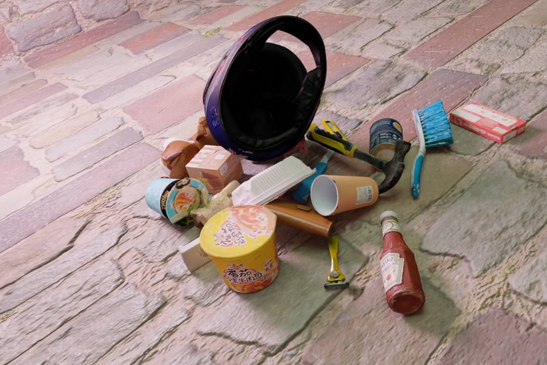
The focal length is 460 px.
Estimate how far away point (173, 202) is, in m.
0.989
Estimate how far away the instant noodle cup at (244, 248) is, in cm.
84.2
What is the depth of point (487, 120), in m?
1.062
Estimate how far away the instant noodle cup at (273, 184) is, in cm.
96.3
